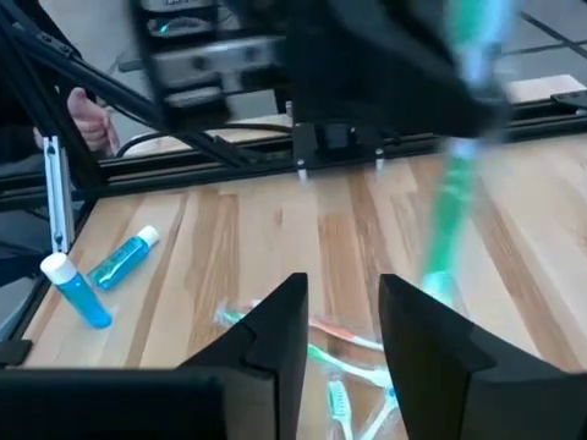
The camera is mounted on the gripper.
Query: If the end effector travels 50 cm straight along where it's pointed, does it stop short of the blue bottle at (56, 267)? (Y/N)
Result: N
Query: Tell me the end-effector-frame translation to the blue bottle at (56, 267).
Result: 236 mm to the left; 108 mm down; 220 mm forward
